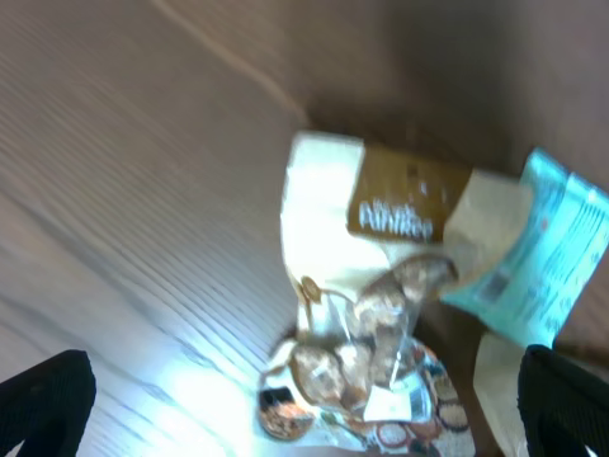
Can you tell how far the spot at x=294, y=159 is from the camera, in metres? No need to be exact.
I'd say 0.27 metres.
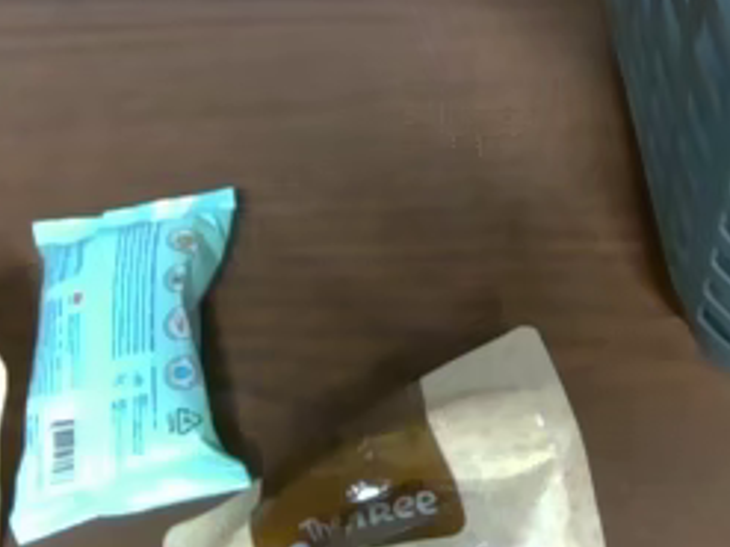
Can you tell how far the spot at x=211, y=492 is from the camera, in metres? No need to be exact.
I'd say 0.35 metres.
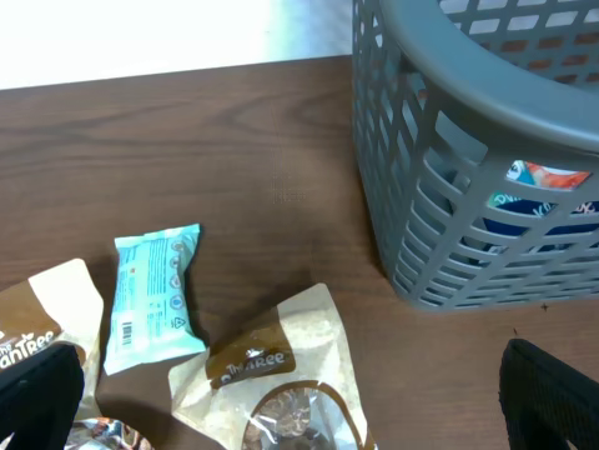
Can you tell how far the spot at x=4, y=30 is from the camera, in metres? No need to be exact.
I'd say 0.47 metres.
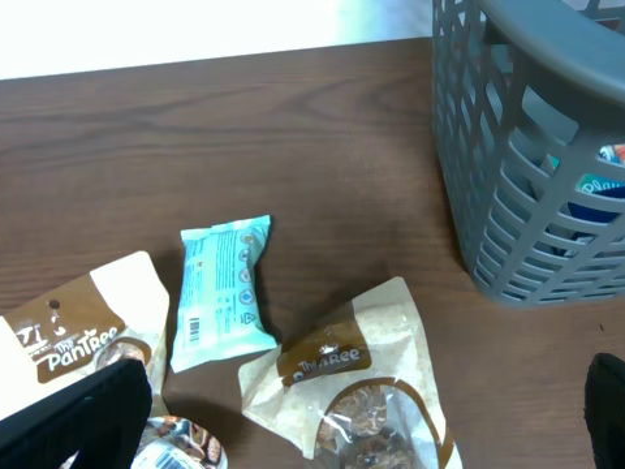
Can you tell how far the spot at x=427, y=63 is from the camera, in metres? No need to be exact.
I'd say 0.51 metres.
